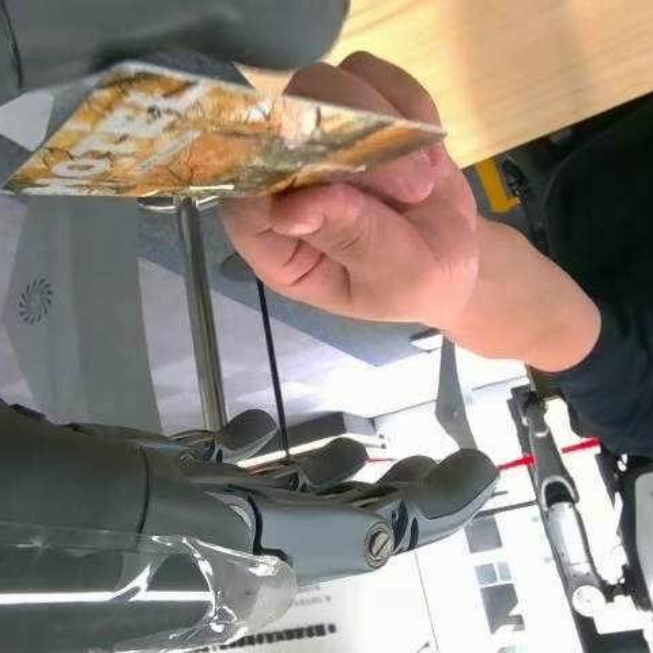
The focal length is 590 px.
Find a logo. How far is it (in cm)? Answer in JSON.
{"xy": [34, 299], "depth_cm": 120.4}
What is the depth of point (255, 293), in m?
2.730
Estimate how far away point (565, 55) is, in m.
0.443
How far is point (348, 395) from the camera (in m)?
5.121
